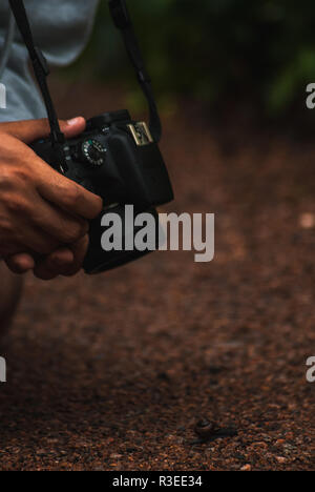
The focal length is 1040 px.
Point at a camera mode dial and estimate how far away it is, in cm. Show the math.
Pixel: (92, 152)
Endpoints: (86, 140), (100, 166)
Size in pixels = sqrt((100 - 86)^2 + (166 - 140)^2) = 30 px
Physical size: about 2.0 cm
Depth = focal length * physical size / size in pixels = 1040 * 2.0 / 30 = 69.3 cm
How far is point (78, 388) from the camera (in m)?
0.837
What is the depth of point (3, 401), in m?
0.801
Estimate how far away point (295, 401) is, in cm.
77.0
